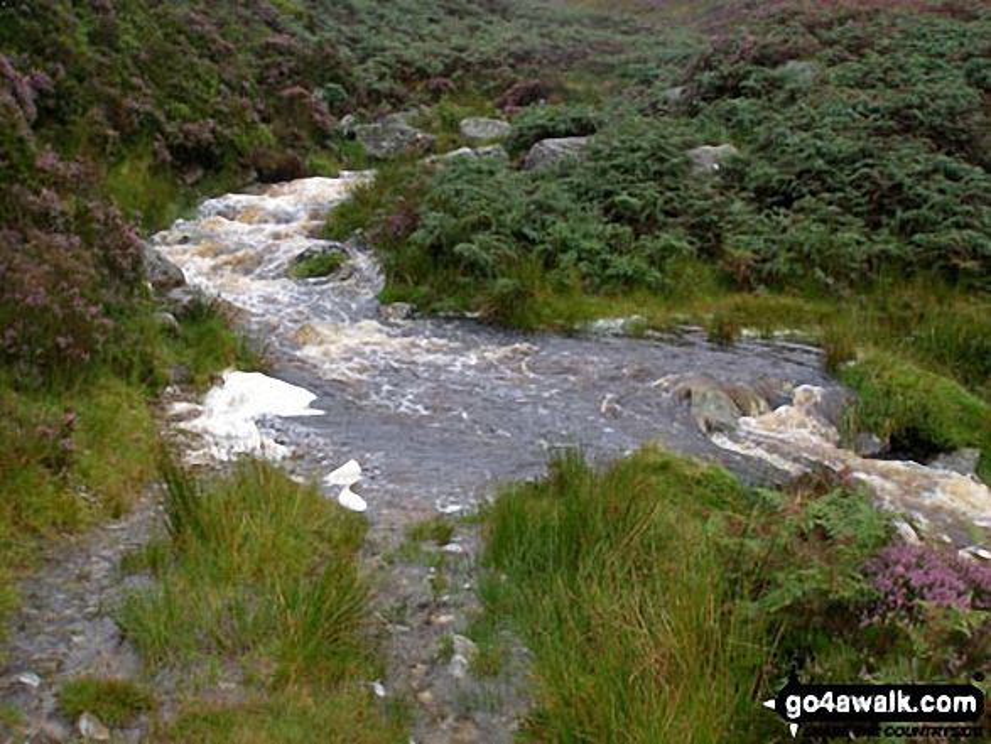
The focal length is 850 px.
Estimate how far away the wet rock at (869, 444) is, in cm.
860.2
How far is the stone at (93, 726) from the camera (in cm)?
395.3
